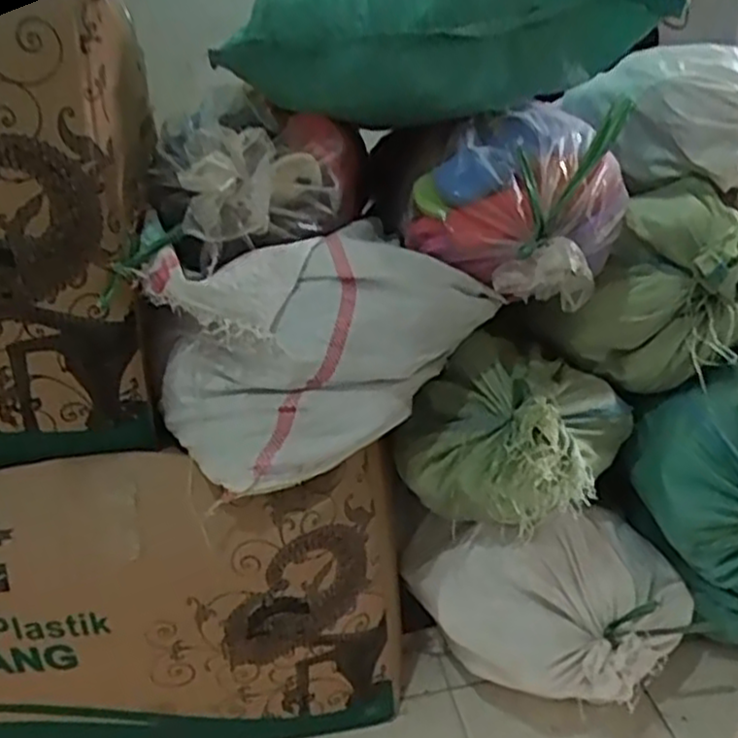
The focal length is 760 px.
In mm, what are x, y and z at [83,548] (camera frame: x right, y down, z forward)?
(-343, 215, 910)

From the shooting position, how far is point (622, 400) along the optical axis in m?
1.063

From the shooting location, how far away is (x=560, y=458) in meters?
0.892

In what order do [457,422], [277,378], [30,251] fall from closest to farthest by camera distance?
1. [30,251]
2. [277,378]
3. [457,422]

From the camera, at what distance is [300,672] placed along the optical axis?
103.6 centimetres

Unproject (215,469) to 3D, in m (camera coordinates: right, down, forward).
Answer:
(-0.178, 0.116, 0.878)

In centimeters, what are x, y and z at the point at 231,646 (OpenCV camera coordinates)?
(-17.6, 35.6, 97.4)

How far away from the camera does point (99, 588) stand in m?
0.918

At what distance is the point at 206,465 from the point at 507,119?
0.559 m

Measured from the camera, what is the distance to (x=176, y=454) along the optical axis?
3.037 ft

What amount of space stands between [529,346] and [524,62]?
375 millimetres

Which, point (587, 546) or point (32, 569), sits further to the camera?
point (587, 546)

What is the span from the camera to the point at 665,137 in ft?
3.495

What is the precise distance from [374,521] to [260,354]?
0.294m

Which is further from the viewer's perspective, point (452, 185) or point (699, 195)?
point (699, 195)

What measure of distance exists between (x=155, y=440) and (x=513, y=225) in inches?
20.03

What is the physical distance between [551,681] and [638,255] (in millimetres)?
577

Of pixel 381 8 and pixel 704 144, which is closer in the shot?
pixel 381 8

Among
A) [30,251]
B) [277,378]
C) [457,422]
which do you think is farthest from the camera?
[457,422]

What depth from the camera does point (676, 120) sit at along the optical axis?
1.030 metres

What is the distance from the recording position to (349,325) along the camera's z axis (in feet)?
2.837

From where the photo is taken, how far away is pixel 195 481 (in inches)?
35.21

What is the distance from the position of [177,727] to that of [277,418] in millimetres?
504
